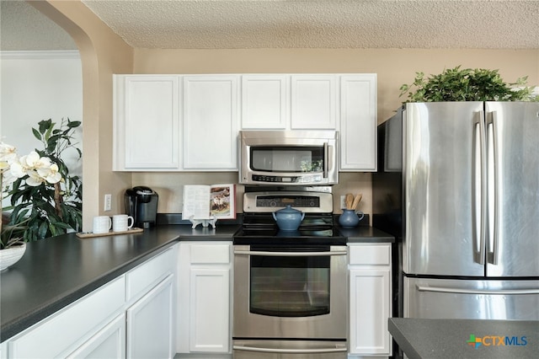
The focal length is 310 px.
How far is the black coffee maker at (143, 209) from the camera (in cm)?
249.2
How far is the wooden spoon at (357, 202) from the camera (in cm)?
259.4
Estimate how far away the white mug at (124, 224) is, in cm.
218.8
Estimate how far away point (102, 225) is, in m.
2.098
